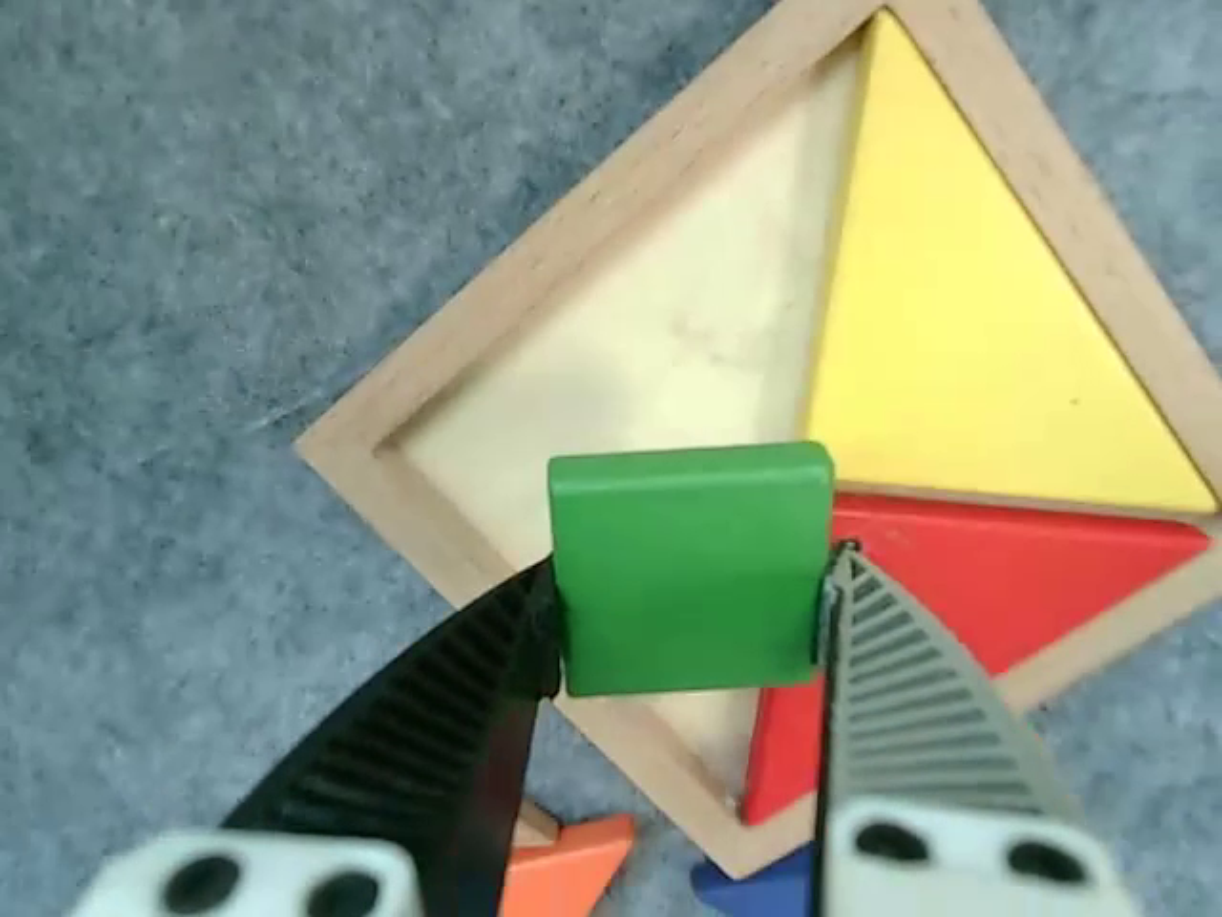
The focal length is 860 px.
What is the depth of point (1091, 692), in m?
0.162
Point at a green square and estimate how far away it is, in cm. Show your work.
Position in the image: (692, 526)
Opposite edges: (557, 577), (827, 562)
Size in the image = sqrt((827 - 557)^2 + (577 - 562)^2) = 270 px
Physical size ≈ 3.7 cm
Depth = focal length * physical size / size in the image = 860 * 3.7 / 270 = 11.8 cm
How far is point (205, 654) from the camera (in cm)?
17.0
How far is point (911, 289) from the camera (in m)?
0.130
